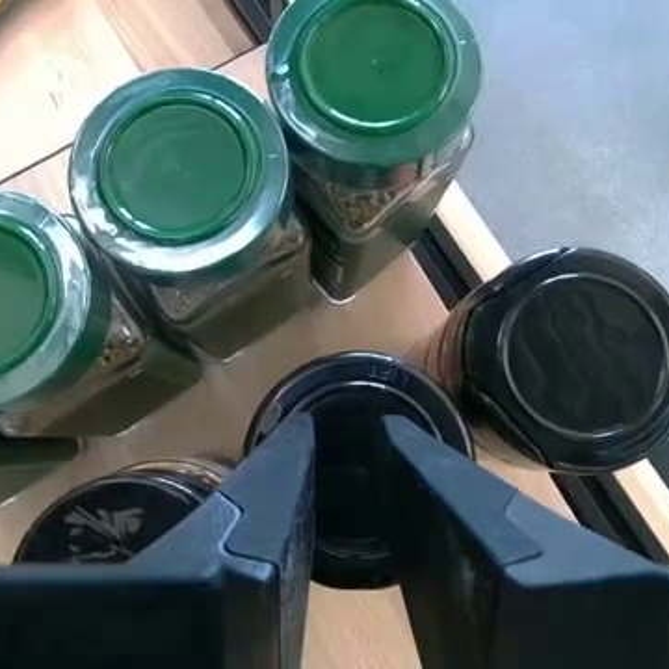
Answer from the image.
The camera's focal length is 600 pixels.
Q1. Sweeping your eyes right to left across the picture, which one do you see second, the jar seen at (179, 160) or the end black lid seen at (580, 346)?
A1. the jar

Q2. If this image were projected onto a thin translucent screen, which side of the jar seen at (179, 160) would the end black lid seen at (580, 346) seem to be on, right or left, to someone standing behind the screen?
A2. left

